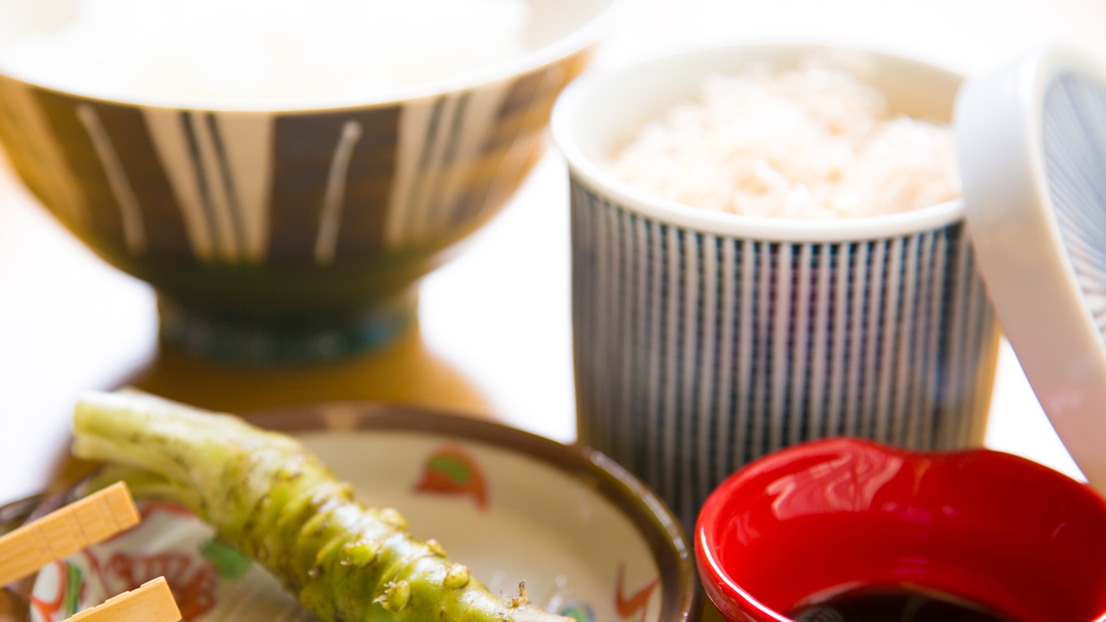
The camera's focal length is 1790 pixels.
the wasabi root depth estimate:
33.5 cm.
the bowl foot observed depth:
44.6 cm.
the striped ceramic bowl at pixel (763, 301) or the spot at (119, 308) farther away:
The spot at (119, 308).
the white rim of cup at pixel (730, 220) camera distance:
34.3 cm.
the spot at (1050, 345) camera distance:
32.8 cm.
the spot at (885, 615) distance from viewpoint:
33.0 cm.
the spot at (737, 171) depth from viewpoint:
37.2 cm.
